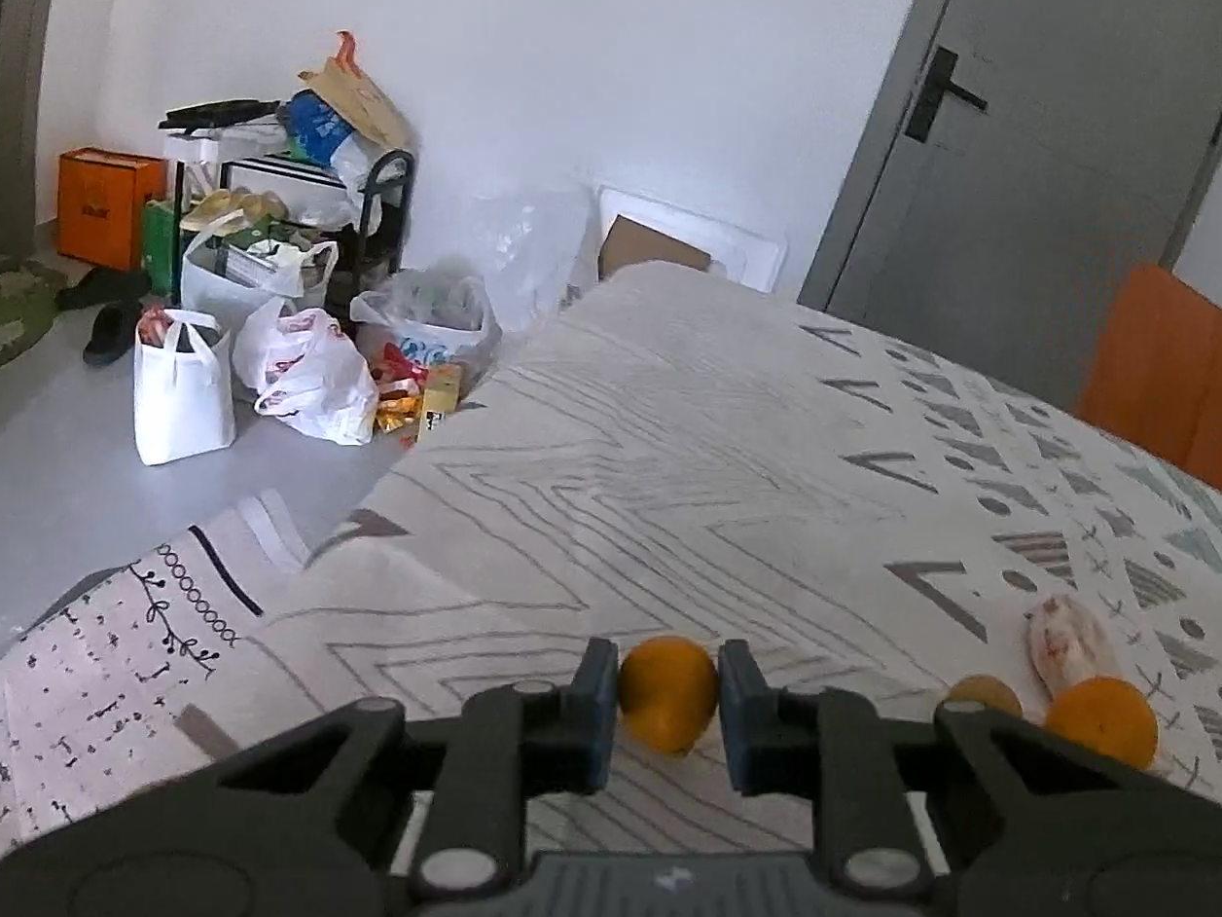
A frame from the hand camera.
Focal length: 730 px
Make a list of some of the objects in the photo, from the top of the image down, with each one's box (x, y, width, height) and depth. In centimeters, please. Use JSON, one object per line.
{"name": "orange box", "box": [57, 148, 110, 122], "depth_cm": 148.0}
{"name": "black metal rack", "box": [171, 149, 246, 156], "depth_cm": 146.9}
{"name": "cardboard box", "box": [141, 200, 34, 98], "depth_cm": 149.8}
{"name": "white bag", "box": [181, 211, 156, 124], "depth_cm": 128.5}
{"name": "cardboard box", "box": [599, 215, 113, 64], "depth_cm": 162.3}
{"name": "white bag", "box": [350, 265, 151, 114], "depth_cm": 153.6}
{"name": "black shoe", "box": [55, 267, 96, 45], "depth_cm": 149.2}
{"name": "white bag", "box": [234, 298, 144, 147], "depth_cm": 126.8}
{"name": "black shoe", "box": [83, 301, 58, 66], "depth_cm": 136.7}
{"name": "white bag", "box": [134, 311, 101, 155], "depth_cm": 109.4}
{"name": "cardboard box", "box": [419, 363, 44, 70], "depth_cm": 148.3}
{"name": "pink wrapped snack", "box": [1026, 596, 95, 103], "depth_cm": 22.2}

